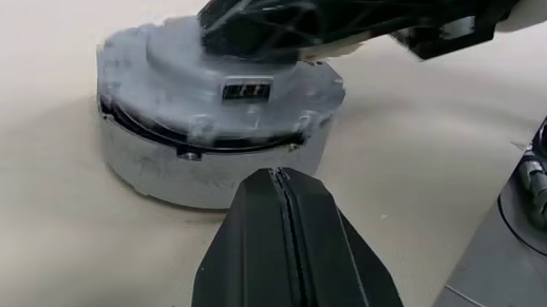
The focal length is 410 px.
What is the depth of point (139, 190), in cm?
14.3
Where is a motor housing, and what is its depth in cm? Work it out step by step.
Pixel: (209, 179)
Endpoints: (97, 79), (320, 160)
Size in the image = sqrt((320 - 97)**2 + (160 - 79)**2) = 237 px
Actual size ~ 8.1 cm
Depth = focal length * actual size / size in the image = 410 * 8.1 / 237 = 14.0 cm
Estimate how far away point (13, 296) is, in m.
0.114
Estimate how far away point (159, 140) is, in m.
0.126
